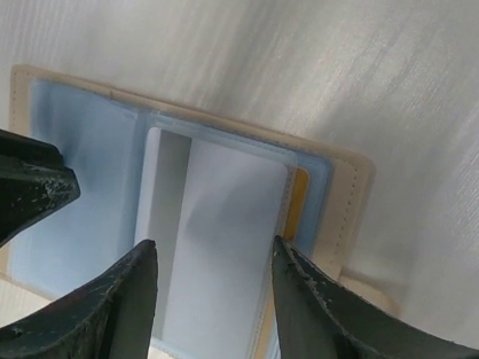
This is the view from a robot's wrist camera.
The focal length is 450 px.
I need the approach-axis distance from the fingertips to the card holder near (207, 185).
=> 1.1in
